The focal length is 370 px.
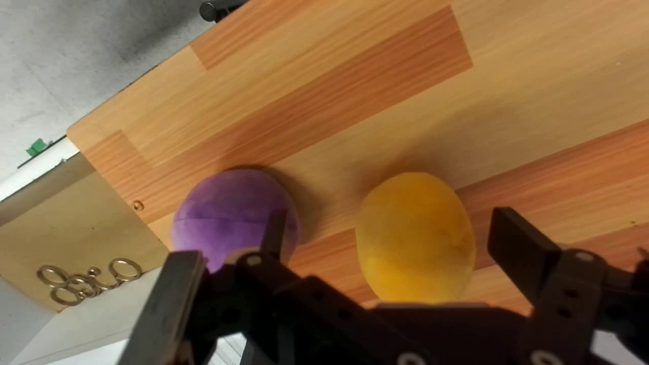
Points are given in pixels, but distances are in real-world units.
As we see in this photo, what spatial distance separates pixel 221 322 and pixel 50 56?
966 mm

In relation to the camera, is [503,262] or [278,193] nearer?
[503,262]

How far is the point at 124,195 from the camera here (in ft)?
0.801

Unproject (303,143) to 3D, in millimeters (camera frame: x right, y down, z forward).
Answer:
(-12, -22, 207)

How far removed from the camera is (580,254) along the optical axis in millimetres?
118

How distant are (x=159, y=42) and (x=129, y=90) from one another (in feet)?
2.190

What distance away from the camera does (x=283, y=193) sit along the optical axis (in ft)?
0.675

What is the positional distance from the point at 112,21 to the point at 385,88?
31.46 inches

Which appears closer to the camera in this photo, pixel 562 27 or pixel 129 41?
pixel 562 27

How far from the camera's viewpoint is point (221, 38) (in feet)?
0.610

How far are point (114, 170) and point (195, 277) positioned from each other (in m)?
0.168

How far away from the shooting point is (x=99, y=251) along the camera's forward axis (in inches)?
16.23

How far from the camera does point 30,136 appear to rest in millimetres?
935

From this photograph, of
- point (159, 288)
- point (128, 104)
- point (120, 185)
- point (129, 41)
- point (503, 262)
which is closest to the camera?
point (159, 288)

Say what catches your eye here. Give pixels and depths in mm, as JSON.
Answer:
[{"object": "purple toy", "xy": [225, 213], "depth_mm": 181}, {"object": "orange plushy", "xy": [413, 243], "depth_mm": 168}]

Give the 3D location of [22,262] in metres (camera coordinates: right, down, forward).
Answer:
(-0.351, 0.092, 0.432)

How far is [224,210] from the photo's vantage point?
182mm

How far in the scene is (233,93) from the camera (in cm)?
19.9
